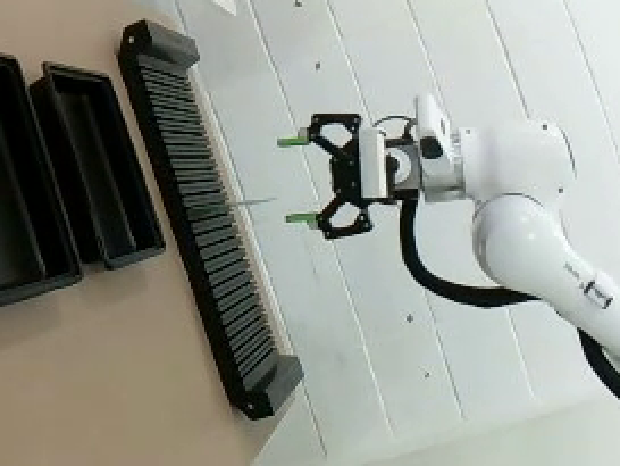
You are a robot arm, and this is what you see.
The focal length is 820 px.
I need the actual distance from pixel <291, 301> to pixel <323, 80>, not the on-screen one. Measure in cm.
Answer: ~57.2 cm
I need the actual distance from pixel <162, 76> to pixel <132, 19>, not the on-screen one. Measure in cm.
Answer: ~10.3 cm
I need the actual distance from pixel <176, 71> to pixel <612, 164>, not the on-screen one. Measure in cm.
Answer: ~130.7 cm
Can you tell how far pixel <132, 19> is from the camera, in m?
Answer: The depth is 1.007 m.
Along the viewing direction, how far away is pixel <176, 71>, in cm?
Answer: Looks like 102.2 cm.
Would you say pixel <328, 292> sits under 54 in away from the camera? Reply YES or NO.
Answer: NO
